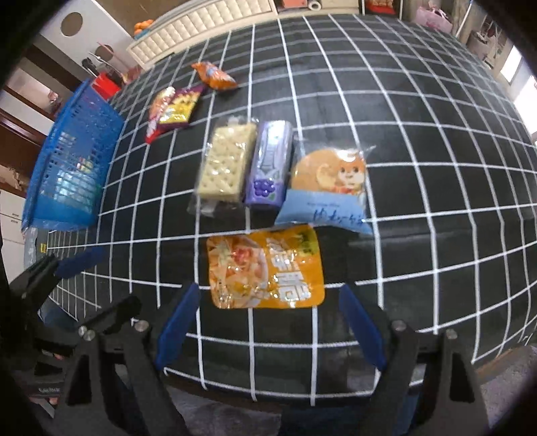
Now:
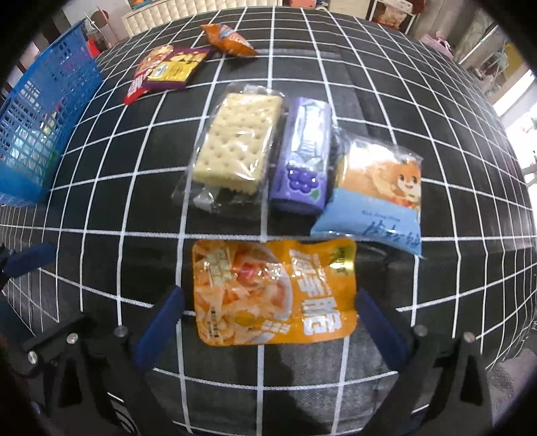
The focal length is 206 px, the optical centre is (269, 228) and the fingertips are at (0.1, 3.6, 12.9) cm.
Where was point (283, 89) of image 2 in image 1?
[259, 113]
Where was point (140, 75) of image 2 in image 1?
[153, 118]
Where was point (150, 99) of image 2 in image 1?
[165, 137]
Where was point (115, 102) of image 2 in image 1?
[139, 142]
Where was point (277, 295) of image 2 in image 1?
[257, 270]
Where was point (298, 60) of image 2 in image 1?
[272, 81]
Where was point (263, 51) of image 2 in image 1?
[246, 78]
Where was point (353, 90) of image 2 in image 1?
[317, 98]
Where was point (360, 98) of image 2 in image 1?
[324, 103]
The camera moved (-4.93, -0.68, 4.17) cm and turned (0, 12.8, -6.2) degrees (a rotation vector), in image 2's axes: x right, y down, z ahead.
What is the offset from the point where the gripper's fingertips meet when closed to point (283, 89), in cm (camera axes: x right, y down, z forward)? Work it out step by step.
Match in image 1: (259, 113)
Lens distortion: significant, but it mostly cancels in the depth
Without the rotation = (259, 113) rotated by (0, -12.8, 6.2) degrees = (225, 107)
Shift in x = 225 - 283 = -58 px
Pixels from centre = 225 - 269 = -44 px
Depth = (focal length * move right - pixels from centre * move ahead) / shift = (206 * (-4.93) - (-44) * 4.17) / (-58) = (-1015.58 - (-183.48)) / (-58) = -832.1 / (-58) = 14.3 cm
Right of the camera ≈ 1.2 cm
Down from the camera ≈ -11.5 cm
Offset = (right, down, depth) - fingertips = (1.2, -11.5, 14.3) - (0.1, 3.6, 12.9) = (1.1, -15.1, 1.4) cm
Is that point where the fingertips would close? no
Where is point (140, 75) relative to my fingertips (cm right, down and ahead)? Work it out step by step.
Match in image 1: (153, 118)
Lens distortion: too large to triangulate
Estimated depth ≈ 14.0 cm
Right of the camera ≈ -13.8 cm
Down from the camera ≈ -16.3 cm
Offset = (right, down, depth) - fingertips = (-13.8, -16.3, 14.0) - (0.1, 3.6, 12.9) = (-13.9, -19.9, 1.1) cm
Is that point where the fingertips would close? no
